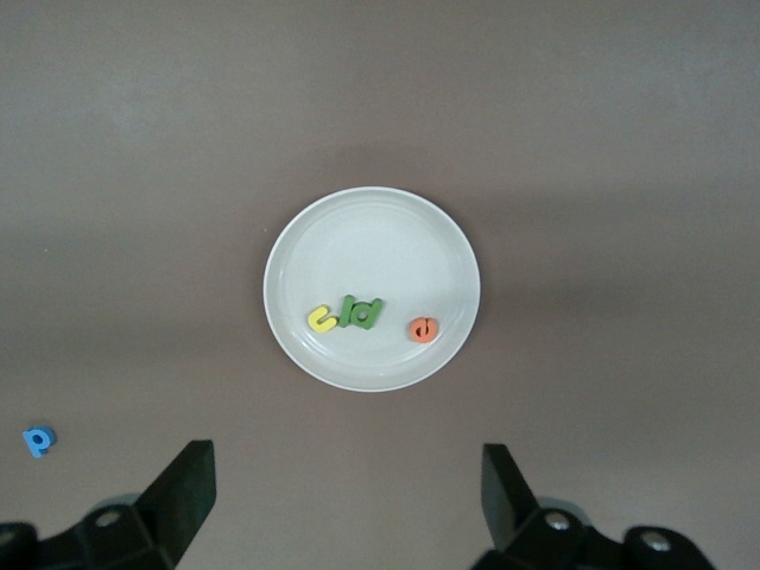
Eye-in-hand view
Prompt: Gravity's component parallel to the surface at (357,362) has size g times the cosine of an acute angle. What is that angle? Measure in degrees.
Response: 63

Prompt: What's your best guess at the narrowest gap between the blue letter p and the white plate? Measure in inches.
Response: 10.9

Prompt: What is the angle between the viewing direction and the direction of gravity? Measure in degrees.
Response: 17

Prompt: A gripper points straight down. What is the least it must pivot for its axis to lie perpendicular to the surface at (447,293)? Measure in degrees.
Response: 24

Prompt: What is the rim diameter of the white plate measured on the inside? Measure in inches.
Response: 7.4

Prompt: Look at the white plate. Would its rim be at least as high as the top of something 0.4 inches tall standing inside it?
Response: yes

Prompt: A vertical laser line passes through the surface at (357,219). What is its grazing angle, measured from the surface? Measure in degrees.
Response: 76

